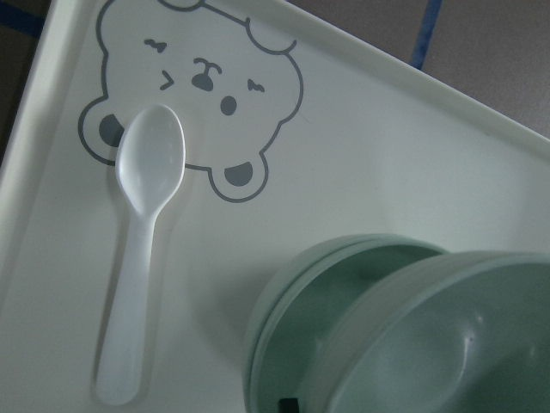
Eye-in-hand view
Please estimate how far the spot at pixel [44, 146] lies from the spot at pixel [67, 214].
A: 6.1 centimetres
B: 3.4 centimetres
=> B
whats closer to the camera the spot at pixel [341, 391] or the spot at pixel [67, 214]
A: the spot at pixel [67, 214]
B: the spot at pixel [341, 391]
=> B
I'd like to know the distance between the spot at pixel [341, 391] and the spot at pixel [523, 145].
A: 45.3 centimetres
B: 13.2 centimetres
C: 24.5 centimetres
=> C
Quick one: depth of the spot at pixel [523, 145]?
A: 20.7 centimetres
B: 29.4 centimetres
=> B
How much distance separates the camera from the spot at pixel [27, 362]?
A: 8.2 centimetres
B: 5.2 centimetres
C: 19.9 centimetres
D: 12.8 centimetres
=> C
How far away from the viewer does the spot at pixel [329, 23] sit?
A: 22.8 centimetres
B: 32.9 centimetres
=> A
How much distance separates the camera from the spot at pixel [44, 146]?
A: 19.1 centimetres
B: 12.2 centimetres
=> A
